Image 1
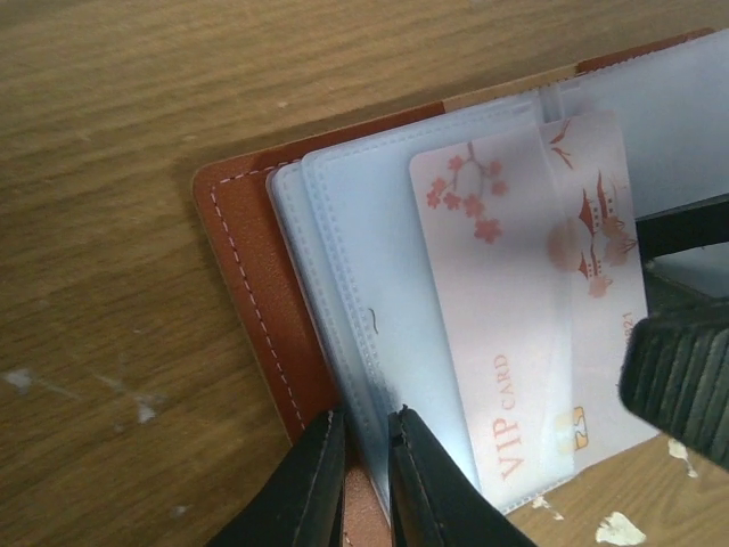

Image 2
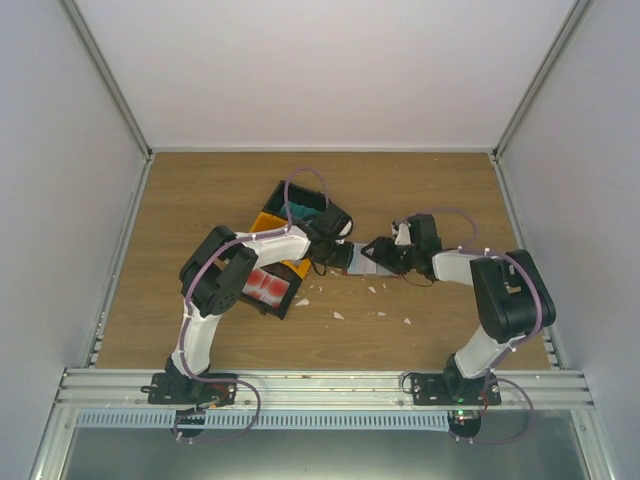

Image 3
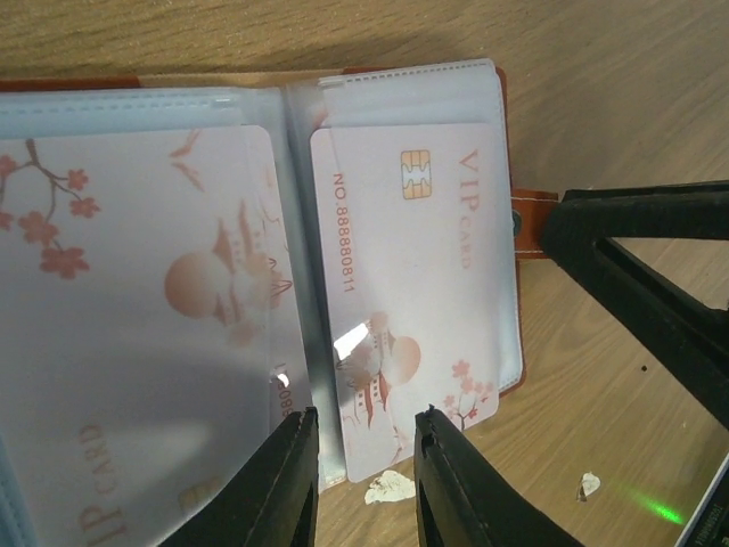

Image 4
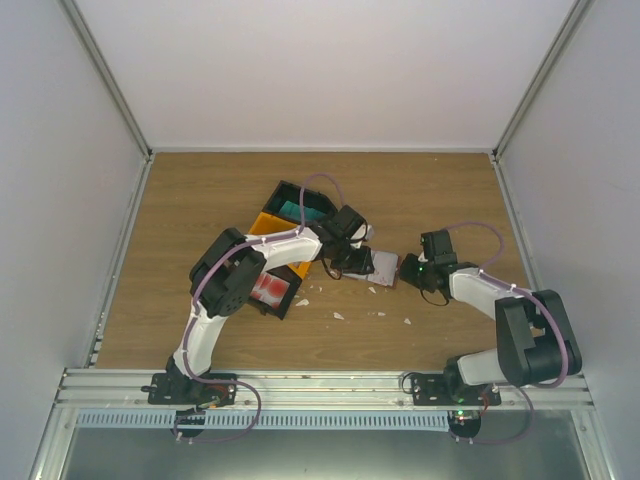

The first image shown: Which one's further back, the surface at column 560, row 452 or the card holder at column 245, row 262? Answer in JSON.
{"answer": "surface at column 560, row 452"}
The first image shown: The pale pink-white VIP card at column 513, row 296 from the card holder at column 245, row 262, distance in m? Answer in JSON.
{"answer_m": 0.06}
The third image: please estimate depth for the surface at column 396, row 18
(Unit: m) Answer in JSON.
{"answer_m": 0.11}
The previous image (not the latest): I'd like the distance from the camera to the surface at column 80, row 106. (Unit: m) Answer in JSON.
{"answer_m": 0.08}
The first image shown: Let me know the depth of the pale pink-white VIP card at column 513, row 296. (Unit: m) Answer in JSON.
{"answer_m": 0.10}
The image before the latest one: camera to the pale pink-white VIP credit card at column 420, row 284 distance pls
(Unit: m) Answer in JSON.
{"answer_m": 0.11}
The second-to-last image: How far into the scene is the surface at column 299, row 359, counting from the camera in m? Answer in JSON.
{"answer_m": 0.10}
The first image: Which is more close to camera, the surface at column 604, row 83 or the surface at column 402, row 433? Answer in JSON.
{"answer": "surface at column 402, row 433"}
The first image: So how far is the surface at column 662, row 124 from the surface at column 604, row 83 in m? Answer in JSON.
{"answer_m": 0.02}
